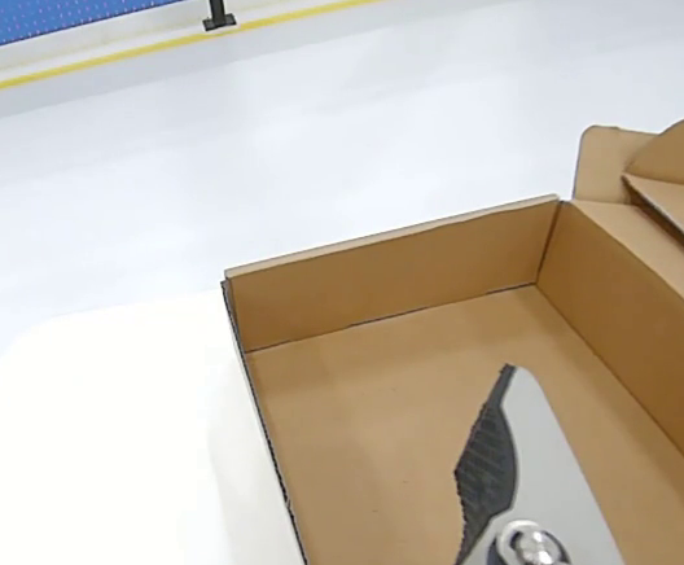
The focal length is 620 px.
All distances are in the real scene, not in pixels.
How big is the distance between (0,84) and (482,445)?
297.2 centimetres

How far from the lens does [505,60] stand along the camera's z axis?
234.4 cm

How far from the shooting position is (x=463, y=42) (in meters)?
2.48

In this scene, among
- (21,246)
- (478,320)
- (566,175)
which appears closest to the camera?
(478,320)

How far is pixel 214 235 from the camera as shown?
1.70 metres

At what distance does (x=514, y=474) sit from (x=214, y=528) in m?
0.25

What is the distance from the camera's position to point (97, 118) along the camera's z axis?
2.24m

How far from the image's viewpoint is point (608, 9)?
8.472ft

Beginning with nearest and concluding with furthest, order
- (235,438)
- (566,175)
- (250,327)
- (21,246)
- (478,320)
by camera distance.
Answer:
(235,438) < (250,327) < (478,320) < (21,246) < (566,175)

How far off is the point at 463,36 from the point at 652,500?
240.4 centimetres

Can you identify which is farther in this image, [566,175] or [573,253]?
[566,175]

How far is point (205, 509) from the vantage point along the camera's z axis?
1.053ft

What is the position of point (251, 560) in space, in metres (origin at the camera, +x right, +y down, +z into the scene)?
(-0.042, 0.139, 0.300)

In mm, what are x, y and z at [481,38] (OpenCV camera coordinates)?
(480, -867, 2478)

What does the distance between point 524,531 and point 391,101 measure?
2.19m

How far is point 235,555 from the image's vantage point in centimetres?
30.2

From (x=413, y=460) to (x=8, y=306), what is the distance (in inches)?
58.33

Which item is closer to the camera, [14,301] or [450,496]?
[450,496]

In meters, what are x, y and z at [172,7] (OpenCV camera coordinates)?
(-0.744, -1.245, 2.794)

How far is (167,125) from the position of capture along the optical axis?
216.4cm

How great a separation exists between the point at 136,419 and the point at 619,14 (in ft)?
8.65

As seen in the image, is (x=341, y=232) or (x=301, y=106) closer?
(x=341, y=232)

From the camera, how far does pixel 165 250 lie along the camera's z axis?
1659 mm
